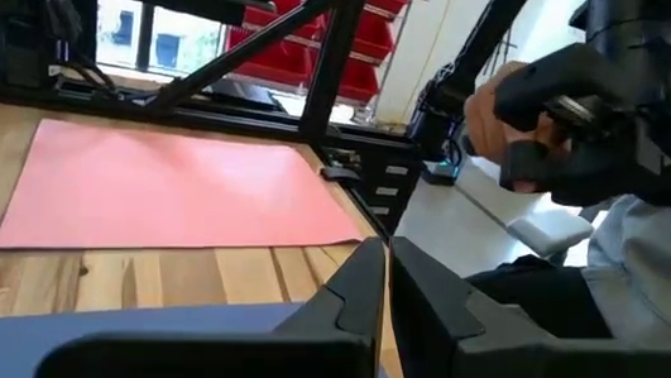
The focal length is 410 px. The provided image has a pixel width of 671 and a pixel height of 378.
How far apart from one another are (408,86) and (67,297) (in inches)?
107.53

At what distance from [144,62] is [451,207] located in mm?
2096

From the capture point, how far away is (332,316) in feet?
0.21

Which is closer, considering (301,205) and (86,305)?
(86,305)

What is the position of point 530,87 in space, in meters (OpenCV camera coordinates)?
(0.104, -0.054, 0.215)

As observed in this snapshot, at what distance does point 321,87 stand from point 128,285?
15.31 inches

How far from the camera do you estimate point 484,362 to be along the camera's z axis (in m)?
0.05

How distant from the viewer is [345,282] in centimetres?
7.6

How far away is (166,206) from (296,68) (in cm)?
227.7

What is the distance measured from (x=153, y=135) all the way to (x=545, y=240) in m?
0.64

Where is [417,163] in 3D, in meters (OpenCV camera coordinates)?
(0.144, -0.044, 0.714)

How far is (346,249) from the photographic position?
413mm

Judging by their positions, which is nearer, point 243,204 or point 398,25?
point 243,204

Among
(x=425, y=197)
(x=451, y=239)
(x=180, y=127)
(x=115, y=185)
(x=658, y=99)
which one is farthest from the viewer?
(x=425, y=197)

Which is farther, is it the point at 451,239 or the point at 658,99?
the point at 451,239

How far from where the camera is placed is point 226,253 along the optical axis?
35.4 centimetres

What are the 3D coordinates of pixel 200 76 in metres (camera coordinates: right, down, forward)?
(-0.173, -0.145, 0.529)

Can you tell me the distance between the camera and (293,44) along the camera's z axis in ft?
8.13

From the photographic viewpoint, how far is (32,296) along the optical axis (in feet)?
0.86

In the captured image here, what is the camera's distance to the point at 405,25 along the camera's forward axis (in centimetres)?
260.1

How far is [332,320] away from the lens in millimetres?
62

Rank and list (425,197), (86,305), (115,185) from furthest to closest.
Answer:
(425,197) → (115,185) → (86,305)

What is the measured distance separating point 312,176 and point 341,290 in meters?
0.47
